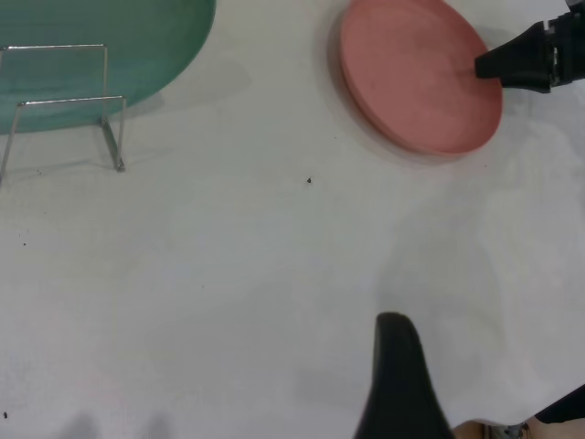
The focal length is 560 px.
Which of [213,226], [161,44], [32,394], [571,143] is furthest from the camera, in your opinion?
[571,143]

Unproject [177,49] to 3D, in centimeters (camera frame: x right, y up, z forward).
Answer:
(-8.4, 12.2, 39.1)

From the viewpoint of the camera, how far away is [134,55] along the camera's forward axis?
391mm

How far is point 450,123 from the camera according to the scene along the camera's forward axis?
0.584 metres

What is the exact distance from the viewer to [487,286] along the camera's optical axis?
0.542m

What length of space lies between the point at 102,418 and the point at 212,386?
0.074 meters

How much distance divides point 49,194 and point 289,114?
21.3 cm

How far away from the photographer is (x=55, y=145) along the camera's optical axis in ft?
1.325

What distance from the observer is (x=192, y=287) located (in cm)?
41.5

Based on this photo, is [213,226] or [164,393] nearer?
[164,393]

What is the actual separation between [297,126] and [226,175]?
88 millimetres

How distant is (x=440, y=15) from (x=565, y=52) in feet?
0.471

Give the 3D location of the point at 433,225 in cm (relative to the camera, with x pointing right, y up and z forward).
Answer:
(12.9, 0.1, 53.7)

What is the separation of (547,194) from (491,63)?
157mm

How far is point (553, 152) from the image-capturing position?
651mm

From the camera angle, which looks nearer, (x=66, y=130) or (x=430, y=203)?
(x=66, y=130)

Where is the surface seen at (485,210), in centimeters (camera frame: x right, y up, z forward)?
(19.0, 1.6, 57.3)

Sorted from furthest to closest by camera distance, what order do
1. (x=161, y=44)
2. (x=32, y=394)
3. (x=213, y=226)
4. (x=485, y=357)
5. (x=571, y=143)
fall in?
1. (x=571, y=143)
2. (x=485, y=357)
3. (x=213, y=226)
4. (x=161, y=44)
5. (x=32, y=394)

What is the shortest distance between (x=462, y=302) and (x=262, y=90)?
267mm

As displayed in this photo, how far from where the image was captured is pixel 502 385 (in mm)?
511

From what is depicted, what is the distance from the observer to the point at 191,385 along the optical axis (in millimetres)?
392

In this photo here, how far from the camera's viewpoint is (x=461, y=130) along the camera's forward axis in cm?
58.7

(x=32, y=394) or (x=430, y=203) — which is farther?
(x=430, y=203)
